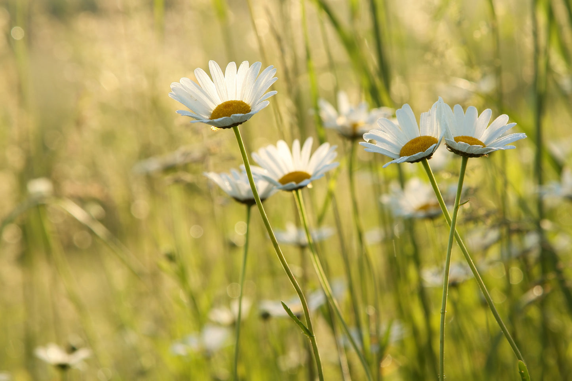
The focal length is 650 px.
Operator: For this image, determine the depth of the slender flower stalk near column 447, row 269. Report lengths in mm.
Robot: 311 mm
